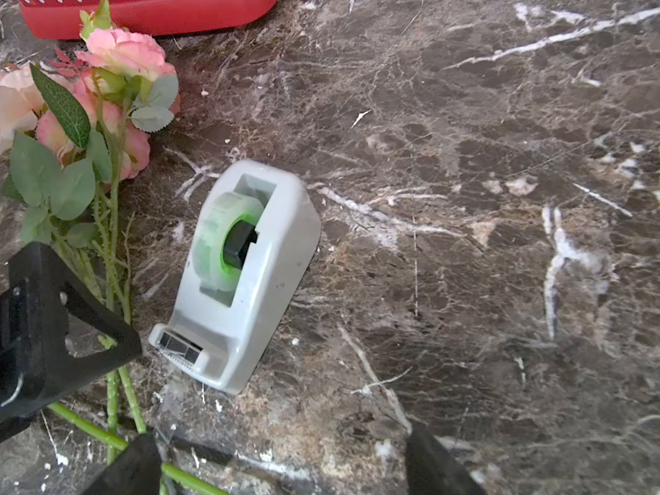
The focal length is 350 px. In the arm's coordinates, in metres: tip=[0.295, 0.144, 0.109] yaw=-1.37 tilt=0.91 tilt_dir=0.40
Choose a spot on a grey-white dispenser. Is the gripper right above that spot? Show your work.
Grey-white dispenser: pixel (244, 272)
Spot straight below the gripper: (328, 435)
Offset right in the picture ≈ -0.035 m
Offset up in the picture ≈ 0.073 m
Picture right, in the arm's axes = (cos(yaw), sin(yaw)) = (cos(-1.37), sin(-1.37)) = (0.199, -0.980)
Picture up, in the arm's axes = (-sin(yaw), cos(yaw)) = (0.980, 0.199)
Move = offset right × picture right + offset up × picture up = -0.035 × (0.199, -0.980) + 0.073 × (0.980, 0.199) = (0.065, 0.049) m
Target = tip + move = (0.295, 0.144) + (0.065, 0.049) = (0.360, 0.193) m
Distance to move = √(0.065² + 0.049²) = 0.081 m
Lined up (within 0.02 m)? 0.081 ≥ 0.02, so no
